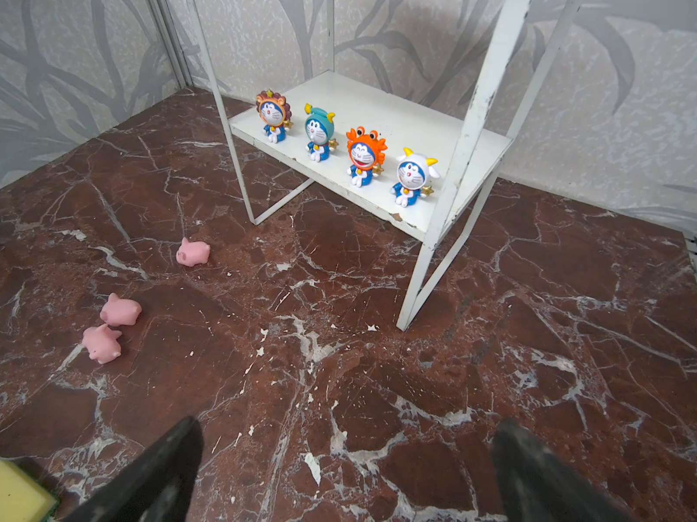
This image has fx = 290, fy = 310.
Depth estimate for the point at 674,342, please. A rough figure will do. 0.39 meters
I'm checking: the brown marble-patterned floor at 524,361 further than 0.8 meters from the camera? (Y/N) N
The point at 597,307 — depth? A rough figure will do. 0.42 meters
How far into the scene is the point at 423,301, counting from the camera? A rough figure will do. 0.41 meters
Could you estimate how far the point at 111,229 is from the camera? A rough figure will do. 0.47 meters
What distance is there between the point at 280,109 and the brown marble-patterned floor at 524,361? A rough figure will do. 0.40 meters
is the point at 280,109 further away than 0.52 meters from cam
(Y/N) N
